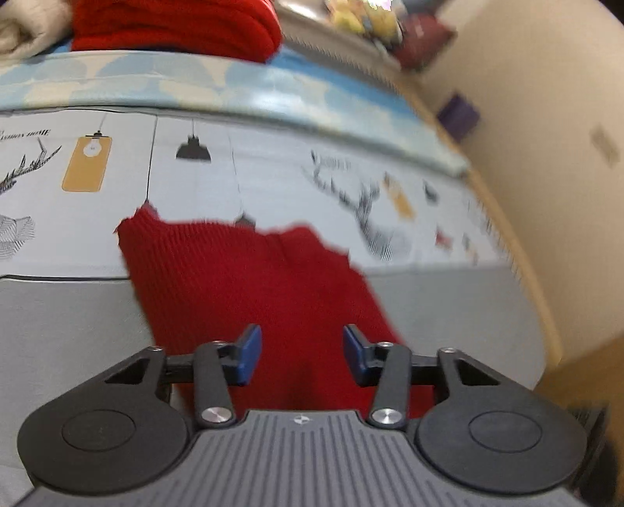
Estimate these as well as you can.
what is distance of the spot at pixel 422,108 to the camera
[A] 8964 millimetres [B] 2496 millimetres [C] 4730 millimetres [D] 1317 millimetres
D

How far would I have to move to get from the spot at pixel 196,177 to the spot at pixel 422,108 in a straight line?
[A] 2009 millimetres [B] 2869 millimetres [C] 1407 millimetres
C

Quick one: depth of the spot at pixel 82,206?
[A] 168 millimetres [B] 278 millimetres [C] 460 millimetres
B

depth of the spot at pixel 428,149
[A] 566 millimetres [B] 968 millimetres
B

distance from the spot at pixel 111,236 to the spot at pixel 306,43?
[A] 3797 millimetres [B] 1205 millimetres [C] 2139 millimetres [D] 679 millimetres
B

